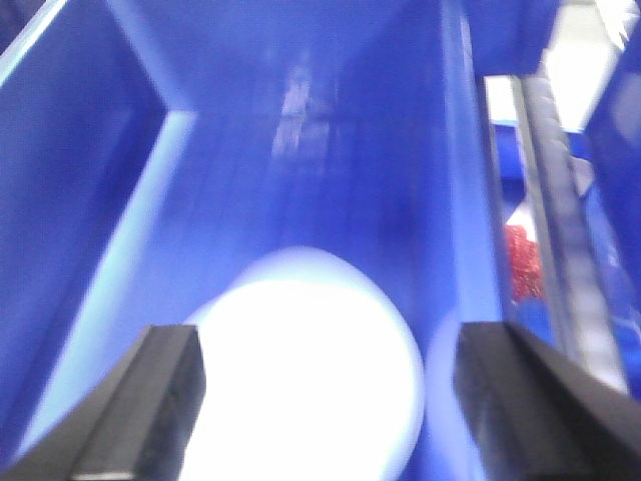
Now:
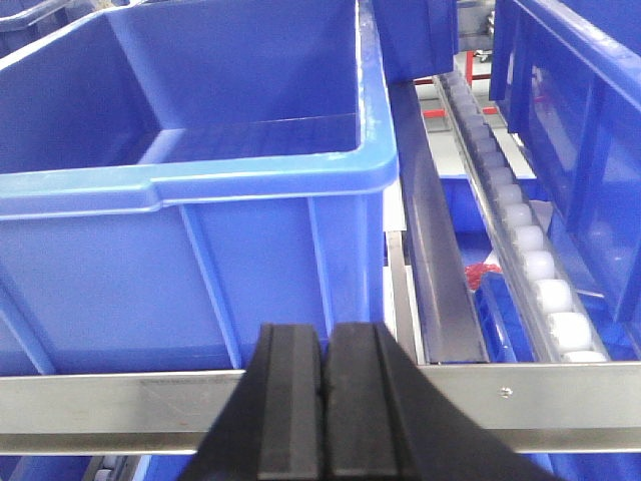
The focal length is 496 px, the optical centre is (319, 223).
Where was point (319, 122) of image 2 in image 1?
[361, 130]
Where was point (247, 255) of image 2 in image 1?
out of view
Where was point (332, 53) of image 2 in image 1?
[388, 53]
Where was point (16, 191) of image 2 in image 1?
out of view
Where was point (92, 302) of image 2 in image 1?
out of view
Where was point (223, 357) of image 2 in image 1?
out of view
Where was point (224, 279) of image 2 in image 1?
out of view
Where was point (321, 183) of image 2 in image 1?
out of view
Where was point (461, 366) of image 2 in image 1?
out of view
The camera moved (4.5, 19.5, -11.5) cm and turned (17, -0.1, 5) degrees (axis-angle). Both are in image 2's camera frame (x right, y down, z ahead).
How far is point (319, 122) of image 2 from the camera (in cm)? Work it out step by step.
Match in image 1: (361, 130)
Lens distortion: small
With the camera's turn undone = (361, 130) rotated by (-17, 0.1, -5) degrees = (360, 275)
Shift in y = 275 - 122 = 153 px
Pixels from centre = 275 - 223 = 52 px
Depth = (focal length * move down - pixels from centre * move ahead) / shift = (496 * 19.5 - 52 * (-11.5)) / 153 = (9672 - (-598)) / 153 = 10270 / 153 = 67.1 cm
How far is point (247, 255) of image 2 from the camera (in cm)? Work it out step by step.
Match in image 1: out of view, so can't triangulate
Depth: about 27.6 cm
